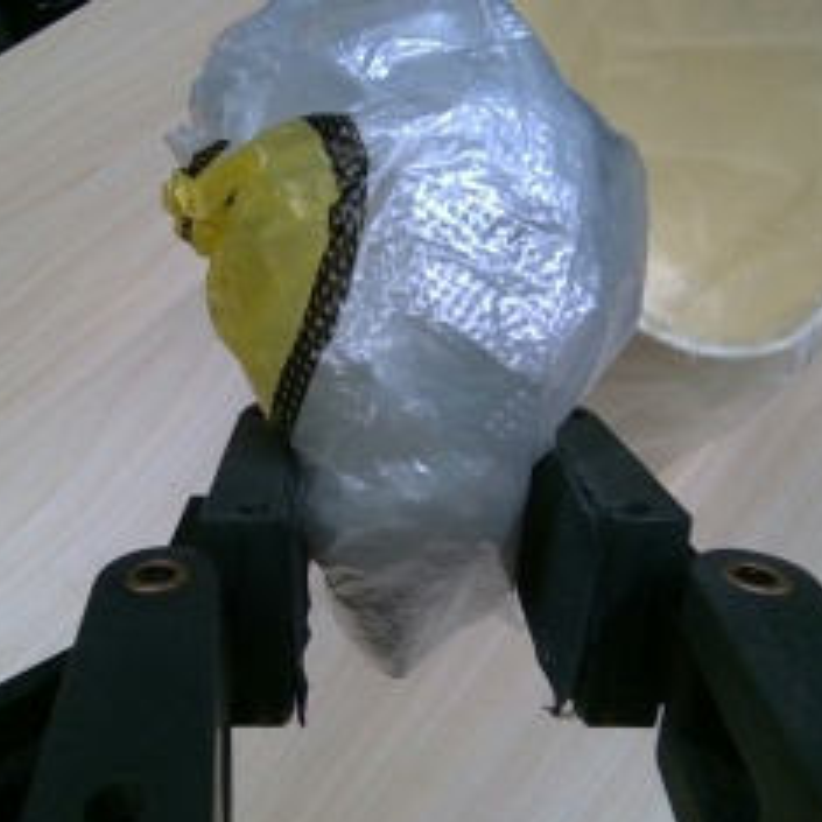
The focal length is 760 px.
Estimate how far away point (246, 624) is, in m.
0.08
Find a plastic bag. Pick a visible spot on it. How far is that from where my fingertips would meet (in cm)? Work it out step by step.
Where the fingertips would meet: at (418, 463), depth ~ 11.2 cm
Plastic bag: at (404, 190), depth ~ 8.2 cm
Forward = object depth - fingertip depth = 8.2 - 11.2 = -3.0 cm
Right of the fingertips ~ -0.4 cm
Down from the fingertips ~ -3.1 cm
Total distance = sqrt(forward**2 + right**2 + down**2) = sqrt((-3.0)**2 + (-0.4)**2 + (-3.1)**2) = 4.3 cm
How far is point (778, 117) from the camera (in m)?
0.26
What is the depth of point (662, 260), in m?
0.32
